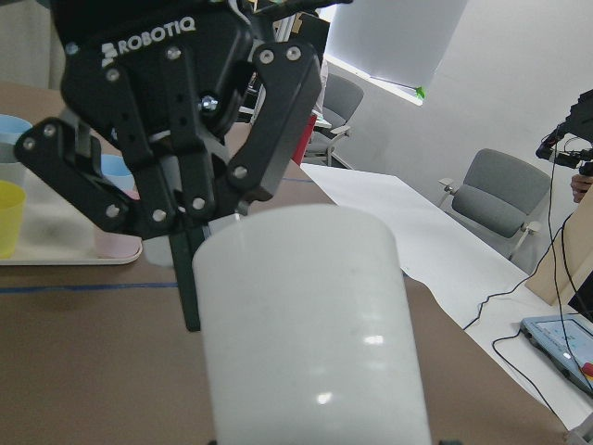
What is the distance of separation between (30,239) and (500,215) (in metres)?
2.44

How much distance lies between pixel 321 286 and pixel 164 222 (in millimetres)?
80

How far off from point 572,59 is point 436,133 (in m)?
0.94

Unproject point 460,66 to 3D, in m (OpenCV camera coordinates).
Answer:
(1.138, -1.085, 3.001)

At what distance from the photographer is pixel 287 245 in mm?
117

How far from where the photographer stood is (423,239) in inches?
52.00

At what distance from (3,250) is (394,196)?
129.5cm

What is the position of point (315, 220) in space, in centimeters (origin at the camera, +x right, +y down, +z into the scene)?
(0.5, 0.0, 12.1)

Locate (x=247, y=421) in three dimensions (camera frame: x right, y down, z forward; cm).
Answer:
(-1.3, 5.2, 11.0)

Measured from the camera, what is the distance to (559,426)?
1.968 ft

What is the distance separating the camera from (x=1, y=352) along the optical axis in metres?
0.43

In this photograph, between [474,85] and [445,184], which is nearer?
[445,184]

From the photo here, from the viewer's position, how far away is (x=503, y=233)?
2.49 meters

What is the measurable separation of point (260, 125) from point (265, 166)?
15 mm

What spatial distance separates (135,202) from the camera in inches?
6.97

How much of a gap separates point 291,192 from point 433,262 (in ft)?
1.52

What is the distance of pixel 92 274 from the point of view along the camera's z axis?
1.871ft

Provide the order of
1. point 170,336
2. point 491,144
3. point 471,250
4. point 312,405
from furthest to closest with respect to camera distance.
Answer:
point 491,144 → point 471,250 → point 170,336 → point 312,405

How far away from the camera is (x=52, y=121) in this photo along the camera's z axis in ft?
0.57

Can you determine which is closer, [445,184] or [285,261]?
[285,261]

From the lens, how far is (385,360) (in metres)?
0.11

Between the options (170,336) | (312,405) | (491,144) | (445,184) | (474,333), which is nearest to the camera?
(312,405)

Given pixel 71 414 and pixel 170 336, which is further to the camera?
pixel 170 336
